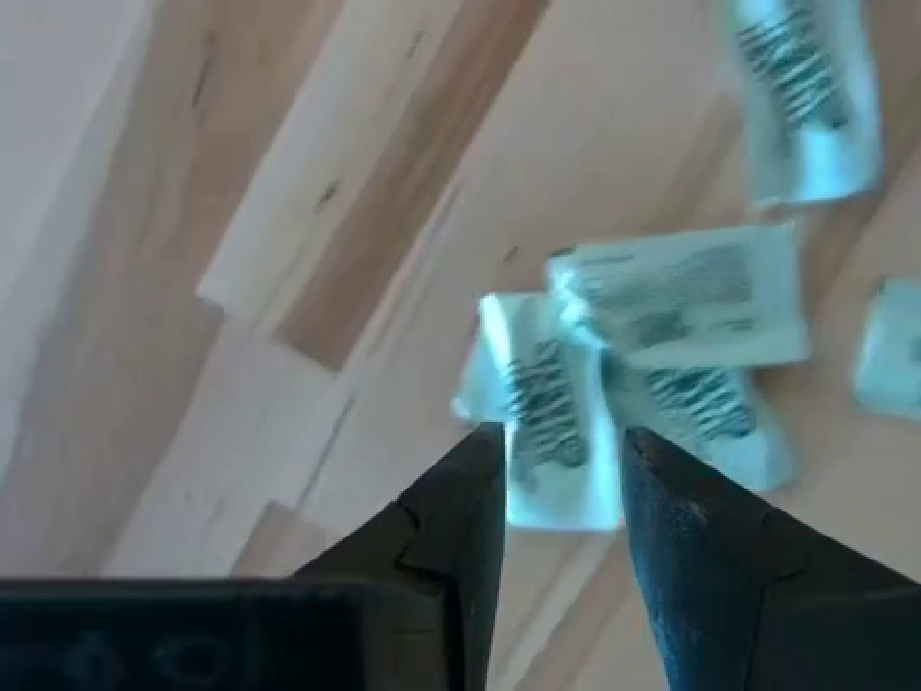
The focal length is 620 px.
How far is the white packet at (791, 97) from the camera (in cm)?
14.6
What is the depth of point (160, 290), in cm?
16.5
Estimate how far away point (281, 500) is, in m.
0.171
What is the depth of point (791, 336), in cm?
15.7
